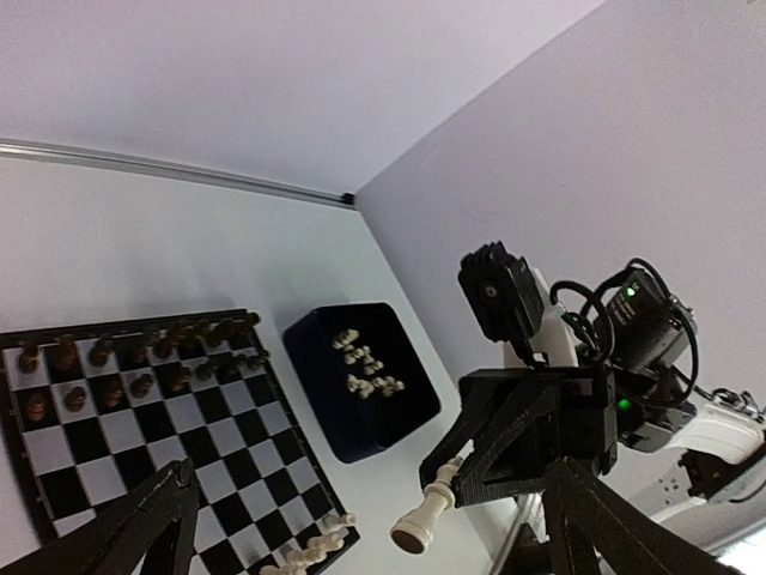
Quick one: in the hand's frame, is the board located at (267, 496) up or down from the tool line, and how far (millimeters)? Roughly is fine. Write numbers in words. Two hundred thirty-one millimetres down
How far ahead along the tool axis is the board from the TCP (millimeters)? Roughly is fine. Write numbers in words. One hundred forty-nine millimetres
Test item: indicate whether the board is located left or right of the gripper. Left
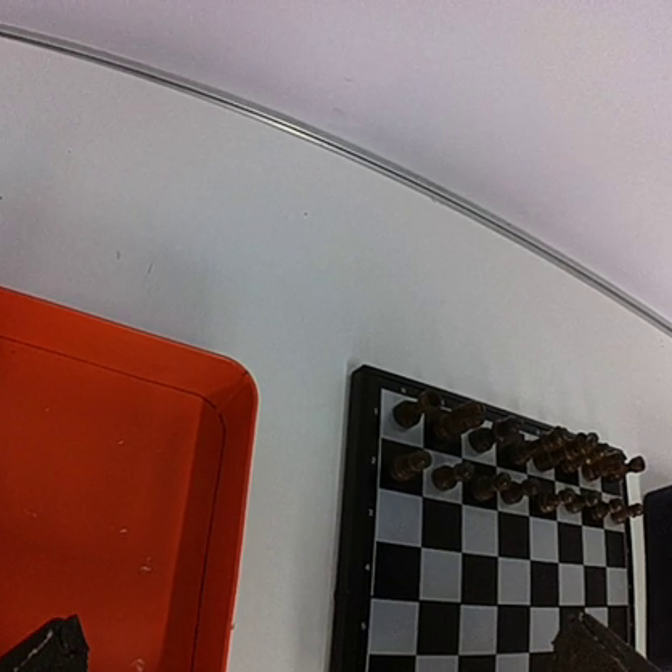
How far ahead along the tool axis is the board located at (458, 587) from the TCP (millimeters)? Roughly is fine. Write numbers in words. One hundred sixty-four millimetres
Test item: indicate whether the orange tray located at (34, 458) is located left or right of the gripper. Left
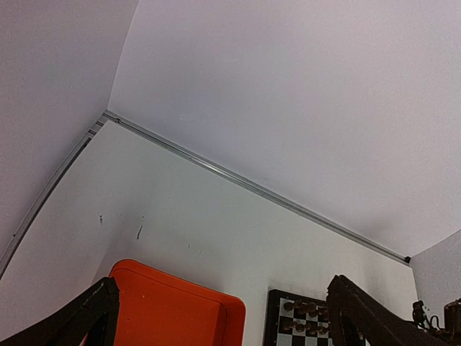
How far ahead along the tool axis is the orange tray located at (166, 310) from the TCP (millimeters)? Roughly is fine. Write numbers in words. One hundred twenty-two millimetres
Test item: indicate whether the orange tray is located left or right of the gripper. Left
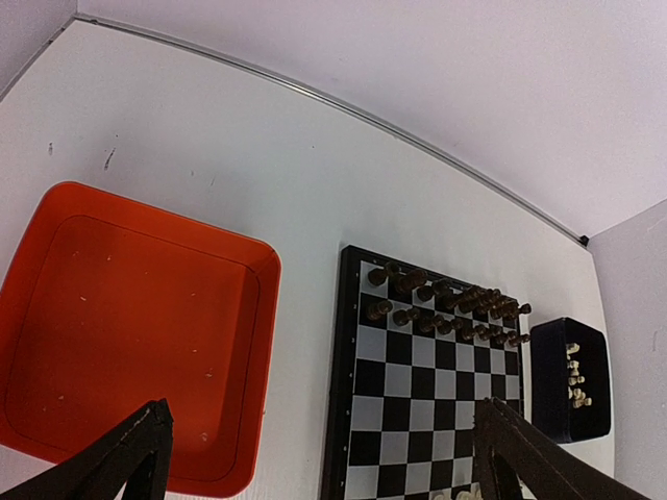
How far ahead along the tool axis is the orange tray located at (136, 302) from the TCP (millimeters)? Roughly is fine. Write numbers in words. One hundred forty-two millimetres
Test item: indicate whether the board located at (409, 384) is located left or right of the gripper. Right
